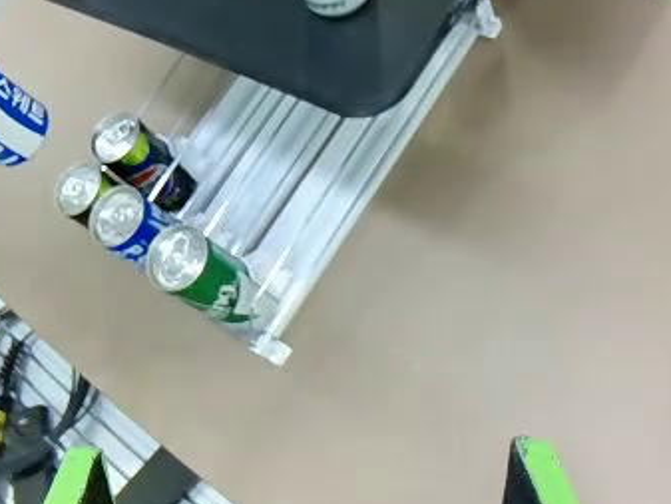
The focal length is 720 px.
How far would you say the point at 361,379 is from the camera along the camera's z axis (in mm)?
589

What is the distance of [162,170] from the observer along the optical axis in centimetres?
64.0

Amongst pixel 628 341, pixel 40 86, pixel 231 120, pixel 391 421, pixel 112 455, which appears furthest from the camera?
pixel 40 86

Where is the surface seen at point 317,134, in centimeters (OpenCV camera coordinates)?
(-1.7, -11.1, 67.9)

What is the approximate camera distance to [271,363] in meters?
0.62

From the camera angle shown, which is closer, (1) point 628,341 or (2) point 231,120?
(1) point 628,341

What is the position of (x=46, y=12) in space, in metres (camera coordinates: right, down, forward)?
(-0.404, -0.333, 0.923)

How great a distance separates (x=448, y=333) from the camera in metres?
0.58

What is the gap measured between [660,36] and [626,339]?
283 millimetres

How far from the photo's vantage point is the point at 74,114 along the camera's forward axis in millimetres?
820

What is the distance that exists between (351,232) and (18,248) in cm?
40.2

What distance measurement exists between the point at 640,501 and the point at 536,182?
27.3cm

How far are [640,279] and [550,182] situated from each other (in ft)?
0.37

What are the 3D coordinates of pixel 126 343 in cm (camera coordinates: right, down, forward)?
(-20.2, 9.0, 68.1)

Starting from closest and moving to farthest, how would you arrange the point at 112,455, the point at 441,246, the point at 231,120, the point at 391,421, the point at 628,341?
the point at 628,341, the point at 391,421, the point at 441,246, the point at 231,120, the point at 112,455

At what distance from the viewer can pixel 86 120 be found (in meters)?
0.81

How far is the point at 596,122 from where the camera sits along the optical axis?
595 millimetres

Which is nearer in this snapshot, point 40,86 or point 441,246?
point 441,246

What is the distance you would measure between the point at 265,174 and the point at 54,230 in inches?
10.43

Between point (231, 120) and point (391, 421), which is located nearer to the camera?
point (391, 421)

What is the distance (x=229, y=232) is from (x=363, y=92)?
251 millimetres

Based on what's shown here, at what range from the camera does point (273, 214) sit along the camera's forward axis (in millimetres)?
664

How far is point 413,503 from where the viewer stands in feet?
1.77
